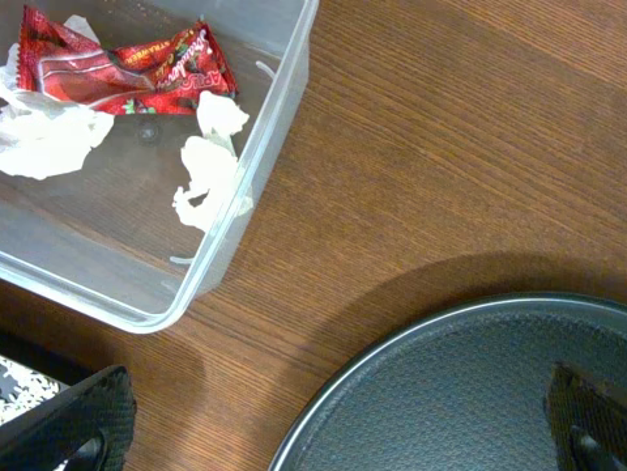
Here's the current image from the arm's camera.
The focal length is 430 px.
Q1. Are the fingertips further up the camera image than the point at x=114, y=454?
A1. Yes

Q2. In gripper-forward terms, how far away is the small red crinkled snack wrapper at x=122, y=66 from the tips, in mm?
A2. 214 mm

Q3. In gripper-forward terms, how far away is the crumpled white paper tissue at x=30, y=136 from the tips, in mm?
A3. 185 mm

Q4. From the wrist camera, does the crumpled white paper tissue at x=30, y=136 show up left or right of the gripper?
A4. Left

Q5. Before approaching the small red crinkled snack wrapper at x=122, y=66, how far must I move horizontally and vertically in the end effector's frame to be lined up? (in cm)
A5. Left by 13.9 cm, then up by 5.2 cm

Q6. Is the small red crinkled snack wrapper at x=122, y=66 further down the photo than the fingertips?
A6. No

